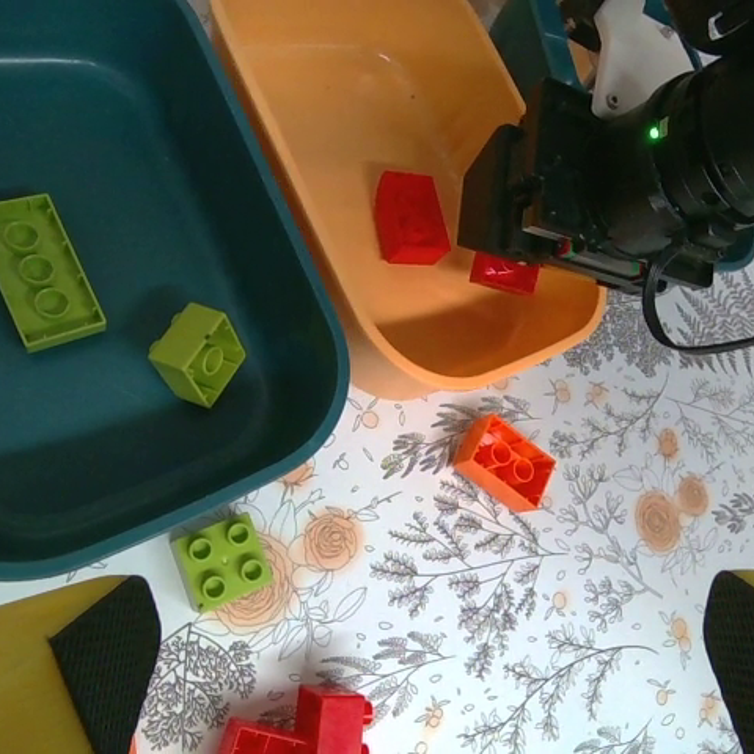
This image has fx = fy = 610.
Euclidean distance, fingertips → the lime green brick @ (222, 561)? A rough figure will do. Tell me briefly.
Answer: Around 0.18 meters, I'd say.
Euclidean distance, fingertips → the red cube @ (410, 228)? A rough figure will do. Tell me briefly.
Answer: Around 0.27 meters, I'd say.
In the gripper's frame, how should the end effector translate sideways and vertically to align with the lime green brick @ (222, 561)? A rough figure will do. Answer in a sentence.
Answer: Move the gripper 0.08 meters left and 0.11 meters down.
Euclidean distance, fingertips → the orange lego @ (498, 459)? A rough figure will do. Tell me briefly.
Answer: Around 0.24 meters, I'd say.
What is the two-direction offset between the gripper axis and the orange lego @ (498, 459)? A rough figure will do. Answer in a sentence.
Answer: The sideways and vertical offset from the gripper's axis to the orange lego @ (498, 459) is 0.04 meters right and 0.11 meters down.
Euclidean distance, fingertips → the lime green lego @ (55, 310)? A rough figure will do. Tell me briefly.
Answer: Around 0.23 meters, I'd say.
